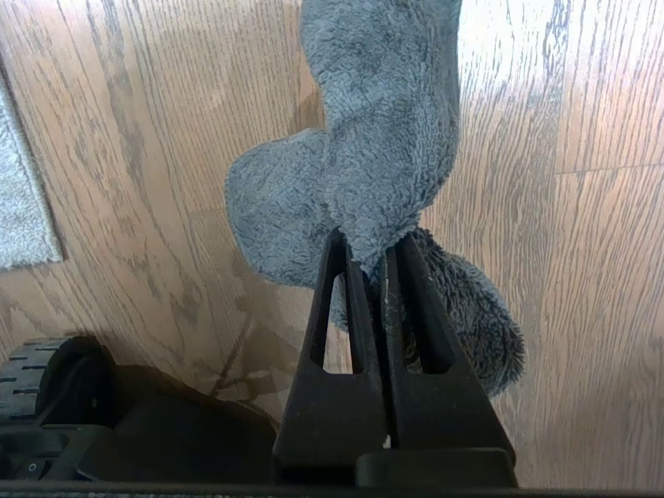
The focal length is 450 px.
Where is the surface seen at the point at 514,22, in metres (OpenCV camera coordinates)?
(0.166, -0.207, 0.401)

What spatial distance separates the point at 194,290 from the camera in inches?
20.07

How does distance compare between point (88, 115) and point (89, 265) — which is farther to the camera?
point (89, 265)

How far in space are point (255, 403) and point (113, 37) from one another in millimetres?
438

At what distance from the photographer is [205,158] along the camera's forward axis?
0.450 metres

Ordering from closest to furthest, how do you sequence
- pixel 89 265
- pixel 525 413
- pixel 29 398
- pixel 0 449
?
pixel 0 449
pixel 29 398
pixel 89 265
pixel 525 413

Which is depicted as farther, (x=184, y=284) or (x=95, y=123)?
(x=184, y=284)

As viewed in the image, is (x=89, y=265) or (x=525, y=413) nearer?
(x=89, y=265)

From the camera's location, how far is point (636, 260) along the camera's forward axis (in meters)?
0.496

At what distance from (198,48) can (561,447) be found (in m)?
0.667

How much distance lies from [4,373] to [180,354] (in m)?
0.177

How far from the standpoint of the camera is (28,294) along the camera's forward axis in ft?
1.685

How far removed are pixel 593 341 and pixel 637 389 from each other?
10.5cm

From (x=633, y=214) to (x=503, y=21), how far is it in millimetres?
251

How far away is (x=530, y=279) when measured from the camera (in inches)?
19.90

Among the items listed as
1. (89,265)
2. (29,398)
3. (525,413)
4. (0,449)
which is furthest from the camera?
(525,413)

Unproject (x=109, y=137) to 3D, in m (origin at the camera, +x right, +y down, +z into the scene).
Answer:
(-0.223, -0.111, 0.441)

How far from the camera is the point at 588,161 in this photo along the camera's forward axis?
45.2 centimetres

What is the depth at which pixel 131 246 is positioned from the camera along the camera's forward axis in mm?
488

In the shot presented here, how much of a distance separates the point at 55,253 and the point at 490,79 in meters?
0.486

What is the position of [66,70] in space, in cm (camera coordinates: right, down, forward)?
(-25.2, -17.0, 41.7)

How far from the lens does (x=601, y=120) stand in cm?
43.6

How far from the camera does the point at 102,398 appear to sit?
527mm
